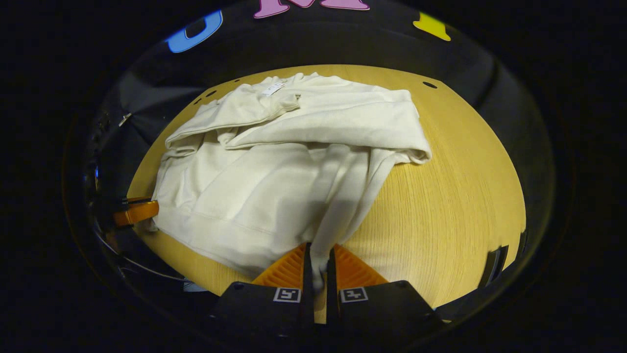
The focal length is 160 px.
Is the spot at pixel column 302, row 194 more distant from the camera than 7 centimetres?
Yes.

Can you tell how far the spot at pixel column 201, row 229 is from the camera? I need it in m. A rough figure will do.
0.15 metres.

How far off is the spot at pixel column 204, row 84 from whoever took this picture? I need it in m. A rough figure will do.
0.50 metres.

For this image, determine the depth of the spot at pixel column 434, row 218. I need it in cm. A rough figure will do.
14 centimetres.

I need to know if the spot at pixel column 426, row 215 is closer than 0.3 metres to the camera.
Yes.

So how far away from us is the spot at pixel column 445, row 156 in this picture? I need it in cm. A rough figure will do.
18 centimetres.

